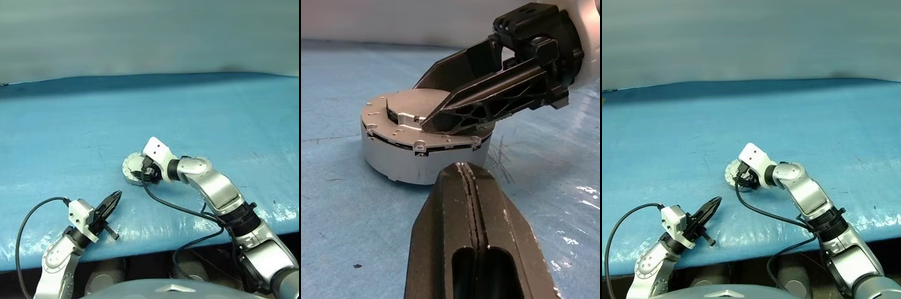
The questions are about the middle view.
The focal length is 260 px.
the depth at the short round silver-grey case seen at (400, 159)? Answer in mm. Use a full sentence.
The distance between the camera and the short round silver-grey case seen at (400, 159) comes out to 158 millimetres.
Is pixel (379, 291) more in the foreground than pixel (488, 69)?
Yes.
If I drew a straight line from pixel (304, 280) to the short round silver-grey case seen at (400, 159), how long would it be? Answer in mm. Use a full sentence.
A straight line from pixel (304, 280) to the short round silver-grey case seen at (400, 159) would be 78 millimetres long.
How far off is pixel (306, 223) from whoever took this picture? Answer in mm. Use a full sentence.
The estimated depth of pixel (306, 223) from the camera is 131 millimetres.
